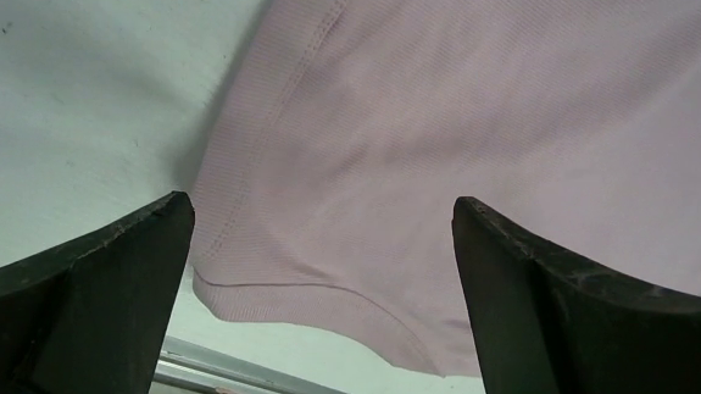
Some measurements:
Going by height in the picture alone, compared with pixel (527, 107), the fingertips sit lower.
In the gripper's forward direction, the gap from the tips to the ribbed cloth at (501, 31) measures 0.084 metres.
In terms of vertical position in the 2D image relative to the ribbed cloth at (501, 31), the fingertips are further down.
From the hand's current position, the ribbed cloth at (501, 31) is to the right.
